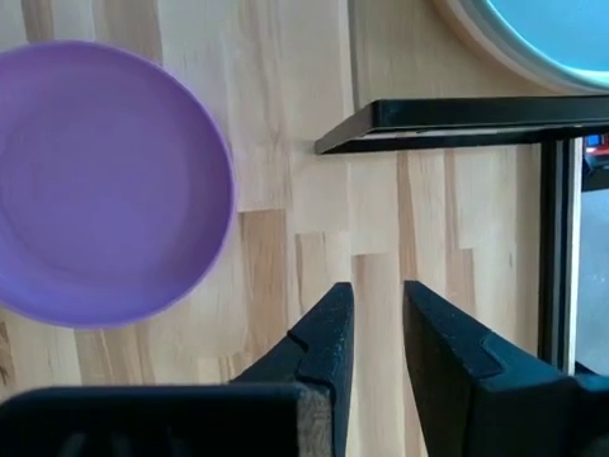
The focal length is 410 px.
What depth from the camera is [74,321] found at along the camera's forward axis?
1.013ft

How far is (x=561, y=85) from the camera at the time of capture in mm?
168

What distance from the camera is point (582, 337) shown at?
140.6cm

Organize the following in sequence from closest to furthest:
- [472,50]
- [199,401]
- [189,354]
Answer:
[199,401] < [472,50] < [189,354]

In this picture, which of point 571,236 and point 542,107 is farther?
point 571,236

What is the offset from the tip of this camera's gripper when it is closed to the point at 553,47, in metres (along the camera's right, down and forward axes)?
(0.090, -0.099, 0.064)

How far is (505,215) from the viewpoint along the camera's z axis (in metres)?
0.37

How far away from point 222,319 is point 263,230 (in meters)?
0.08

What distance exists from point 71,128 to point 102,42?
66 mm

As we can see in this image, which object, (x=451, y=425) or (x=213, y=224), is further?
(x=213, y=224)

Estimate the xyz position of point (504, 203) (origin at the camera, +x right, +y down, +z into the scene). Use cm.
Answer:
(18.5, -2.3, 36.4)

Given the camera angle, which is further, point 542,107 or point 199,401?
point 542,107

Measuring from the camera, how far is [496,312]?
0.38 m

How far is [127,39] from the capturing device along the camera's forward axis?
30.9 centimetres

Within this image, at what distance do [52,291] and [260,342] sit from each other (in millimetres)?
161

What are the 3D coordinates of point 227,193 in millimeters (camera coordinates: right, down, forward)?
(-56, -26, 311)

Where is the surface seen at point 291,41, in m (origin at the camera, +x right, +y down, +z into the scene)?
(-0.010, -0.147, 0.323)

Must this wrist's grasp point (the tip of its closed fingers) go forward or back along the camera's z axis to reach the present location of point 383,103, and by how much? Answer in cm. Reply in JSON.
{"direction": "forward", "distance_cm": 5.0}

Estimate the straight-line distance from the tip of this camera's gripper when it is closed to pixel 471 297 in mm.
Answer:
301

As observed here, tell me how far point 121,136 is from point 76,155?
3.4cm

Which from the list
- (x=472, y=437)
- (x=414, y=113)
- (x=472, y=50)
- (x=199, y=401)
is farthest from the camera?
(x=472, y=50)

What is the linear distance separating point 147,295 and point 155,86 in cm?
15.3

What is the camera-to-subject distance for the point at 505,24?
0.497ft

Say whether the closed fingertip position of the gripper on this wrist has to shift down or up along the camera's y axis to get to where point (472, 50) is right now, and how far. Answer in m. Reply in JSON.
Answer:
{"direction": "up", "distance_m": 0.103}

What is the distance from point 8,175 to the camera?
30.8 cm

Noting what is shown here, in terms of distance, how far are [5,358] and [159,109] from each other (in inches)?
8.76

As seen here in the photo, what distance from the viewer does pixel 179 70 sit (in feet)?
1.04
